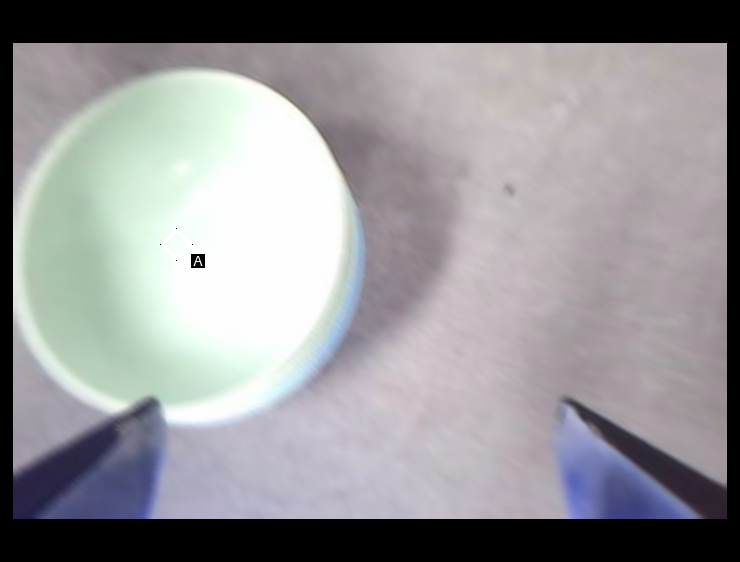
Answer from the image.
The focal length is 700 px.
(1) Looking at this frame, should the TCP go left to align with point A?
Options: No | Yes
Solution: Yes
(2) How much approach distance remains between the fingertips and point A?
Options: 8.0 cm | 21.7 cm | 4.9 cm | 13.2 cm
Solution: 21.7 cm
